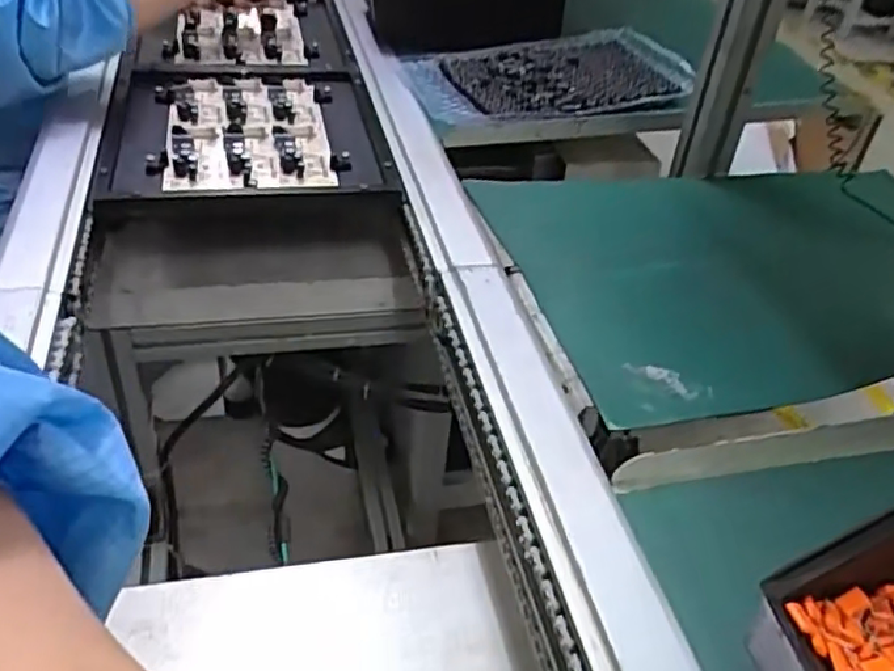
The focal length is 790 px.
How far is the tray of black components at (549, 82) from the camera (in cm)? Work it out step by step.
Edge pixels: (418, 95), (690, 63)
Actual span: about 30.0 cm
Apparent span = sqrt((690 - 418)^2 + (95 - 63)^2) = 274 px
Depth = focal length * actual span / apparent span = 790 * 30.0 / 274 = 86.5 cm
